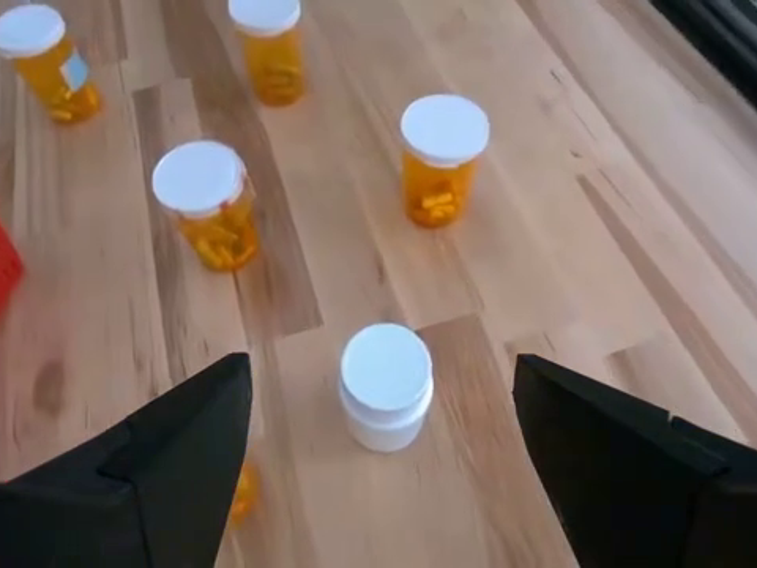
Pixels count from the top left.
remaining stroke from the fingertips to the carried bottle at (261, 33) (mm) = 253
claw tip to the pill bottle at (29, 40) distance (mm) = 340
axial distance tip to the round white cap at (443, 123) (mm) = 178
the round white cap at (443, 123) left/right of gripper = right
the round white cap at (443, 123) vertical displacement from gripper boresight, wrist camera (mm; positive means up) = +41
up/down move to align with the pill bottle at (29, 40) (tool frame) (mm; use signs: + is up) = +88
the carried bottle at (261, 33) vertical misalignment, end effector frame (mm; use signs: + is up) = +91
